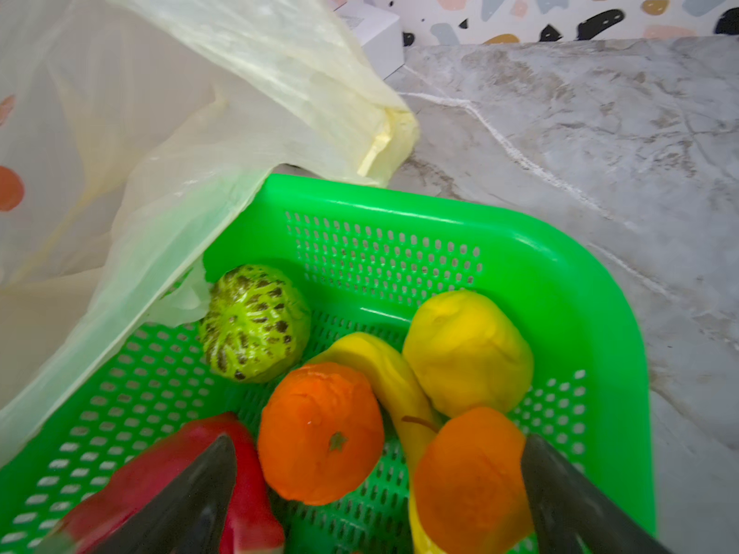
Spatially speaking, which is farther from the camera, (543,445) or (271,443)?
(271,443)

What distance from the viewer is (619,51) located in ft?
1.128

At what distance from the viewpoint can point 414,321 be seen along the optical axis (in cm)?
18.7

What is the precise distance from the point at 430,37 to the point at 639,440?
48.4 cm

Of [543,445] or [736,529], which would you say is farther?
[736,529]

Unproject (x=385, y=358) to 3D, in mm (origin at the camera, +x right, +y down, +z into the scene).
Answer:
(11, 48, 196)

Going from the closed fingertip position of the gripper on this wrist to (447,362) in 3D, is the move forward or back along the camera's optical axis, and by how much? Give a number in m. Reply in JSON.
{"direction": "forward", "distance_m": 0.069}

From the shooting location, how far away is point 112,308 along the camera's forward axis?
155 mm

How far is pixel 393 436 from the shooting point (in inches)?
8.03

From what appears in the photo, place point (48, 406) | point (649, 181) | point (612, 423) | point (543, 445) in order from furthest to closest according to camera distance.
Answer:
point (649, 181) → point (48, 406) → point (612, 423) → point (543, 445)

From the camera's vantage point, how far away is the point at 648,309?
0.219 metres

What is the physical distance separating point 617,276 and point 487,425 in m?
0.182

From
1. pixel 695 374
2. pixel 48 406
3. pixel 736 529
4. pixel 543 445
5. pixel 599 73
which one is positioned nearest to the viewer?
pixel 543 445

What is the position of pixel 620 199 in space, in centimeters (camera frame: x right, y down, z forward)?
(21.9, -6.4, 26.1)

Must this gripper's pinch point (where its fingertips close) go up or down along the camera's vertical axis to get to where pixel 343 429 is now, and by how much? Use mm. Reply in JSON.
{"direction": "down", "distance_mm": 25}

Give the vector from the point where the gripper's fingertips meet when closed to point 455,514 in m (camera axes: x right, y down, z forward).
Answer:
(0.032, 0.038, 0.027)

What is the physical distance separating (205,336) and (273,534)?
106 millimetres

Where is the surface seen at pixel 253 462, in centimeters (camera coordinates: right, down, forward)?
(-6.2, 9.4, 17.1)

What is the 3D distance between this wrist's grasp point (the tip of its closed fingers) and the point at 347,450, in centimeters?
7.9

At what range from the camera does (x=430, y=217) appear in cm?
17.3

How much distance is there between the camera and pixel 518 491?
0.380ft

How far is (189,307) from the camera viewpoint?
0.184 metres

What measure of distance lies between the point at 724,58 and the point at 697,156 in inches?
5.78

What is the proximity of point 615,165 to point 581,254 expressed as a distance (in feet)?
0.658

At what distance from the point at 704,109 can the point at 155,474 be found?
1.658ft

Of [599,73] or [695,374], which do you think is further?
[599,73]

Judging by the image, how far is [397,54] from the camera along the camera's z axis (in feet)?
1.267
